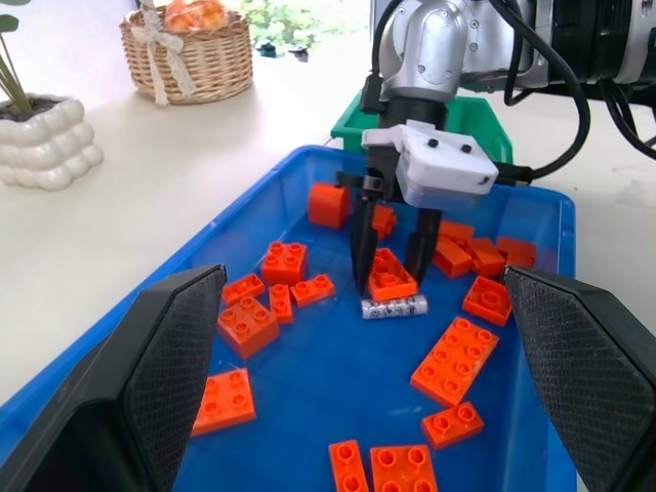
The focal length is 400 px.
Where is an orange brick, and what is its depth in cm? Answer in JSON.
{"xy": [227, 405], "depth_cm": 22.5}
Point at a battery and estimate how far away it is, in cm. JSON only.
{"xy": [411, 306], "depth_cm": 27.5}
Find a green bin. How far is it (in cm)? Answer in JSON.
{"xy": [473, 117], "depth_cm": 42.7}
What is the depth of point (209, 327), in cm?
8.9
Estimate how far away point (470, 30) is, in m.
0.242
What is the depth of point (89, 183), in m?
0.456
